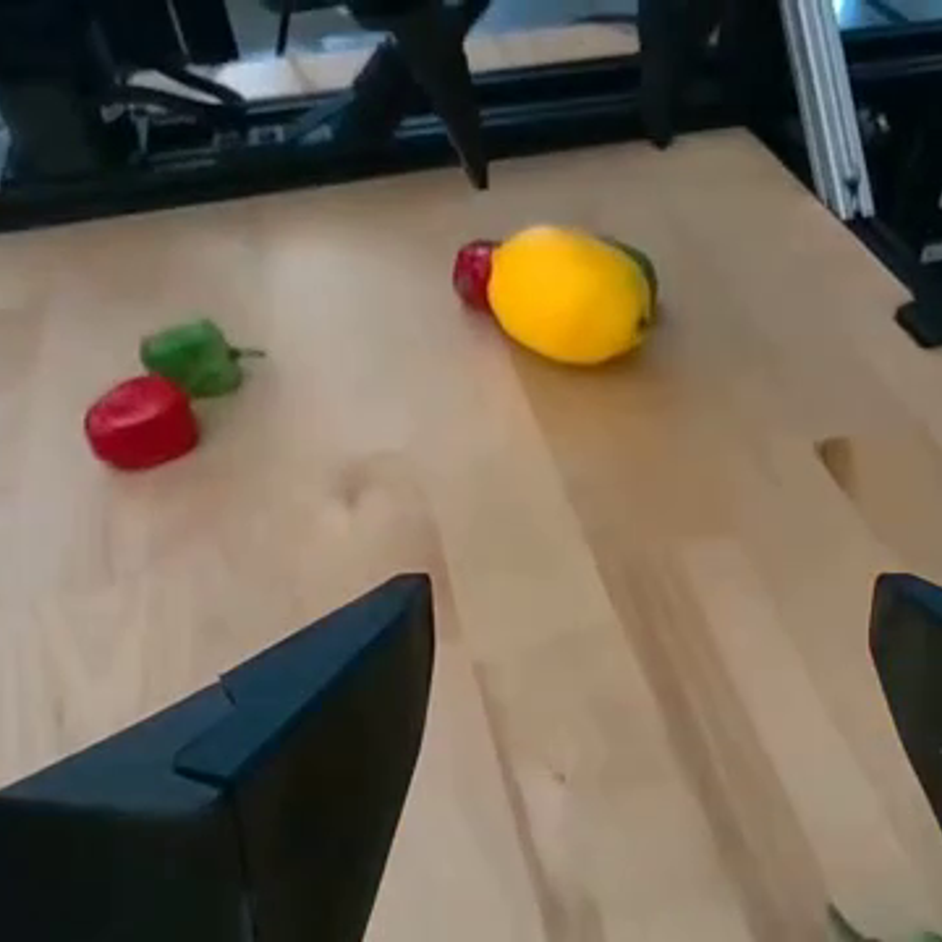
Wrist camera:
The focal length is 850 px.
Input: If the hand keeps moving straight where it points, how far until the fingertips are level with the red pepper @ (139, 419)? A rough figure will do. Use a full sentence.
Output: Along the gripper's pointing direction, the red pepper @ (139, 419) lies ahead of the fingertips by 190 millimeters.
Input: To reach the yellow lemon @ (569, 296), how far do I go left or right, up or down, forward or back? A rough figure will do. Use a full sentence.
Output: Measured from the fingertips in the gripper frame, the yellow lemon @ (569, 296) lies 15 millimeters left, 11 millimeters up and 227 millimeters forward.
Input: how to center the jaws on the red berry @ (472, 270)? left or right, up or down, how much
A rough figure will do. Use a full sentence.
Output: In the plane perpendicular to the gripper's axis, the tool must move to align with the red berry @ (472, 270) by 57 millimeters left and 16 millimeters up.
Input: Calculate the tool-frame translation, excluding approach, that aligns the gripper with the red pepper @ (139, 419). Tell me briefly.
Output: Go 166 millimeters left and 26 millimeters down.
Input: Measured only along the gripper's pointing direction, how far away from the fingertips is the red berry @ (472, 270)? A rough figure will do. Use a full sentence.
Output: The red berry @ (472, 270) lies ahead of the gripper tips, along the gripper axis, by 273 millimeters.
